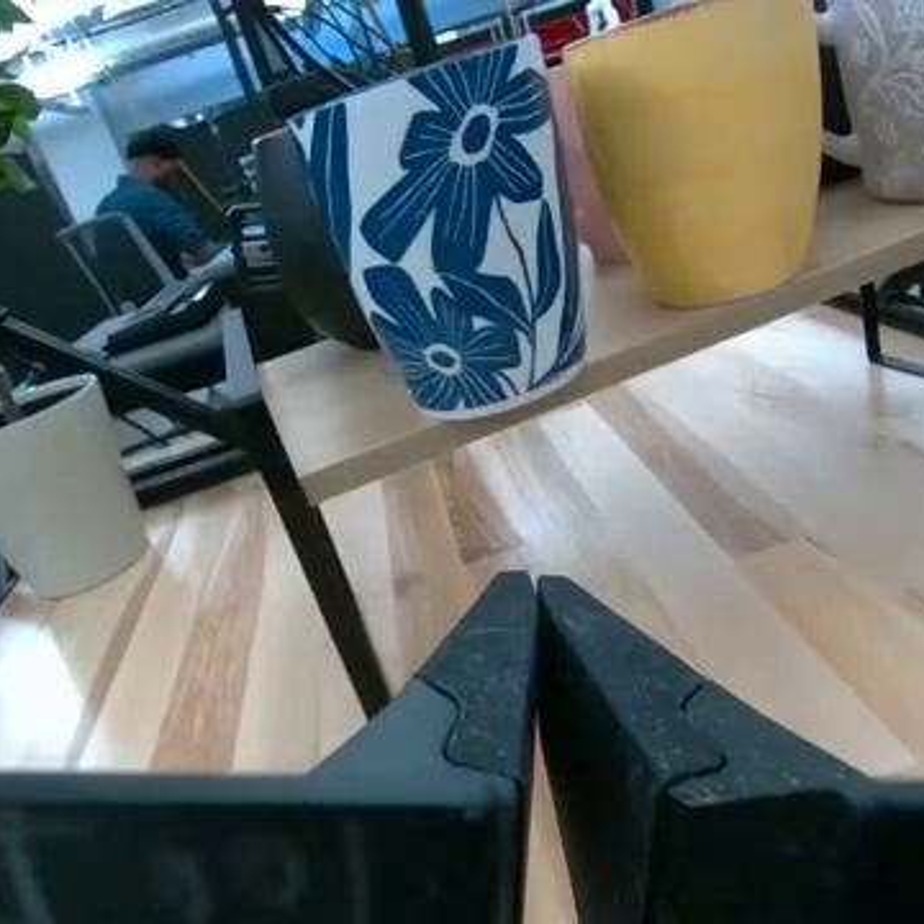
Advance the TCP 9 cm along its approach direction: would it remain short of the white mug near (x=442, y=232)?
yes
Estimate the sideways and vertical offset of the white mug near (x=442, y=232) from the gripper's line of sight.
left: 1.6 cm / up: 3.3 cm
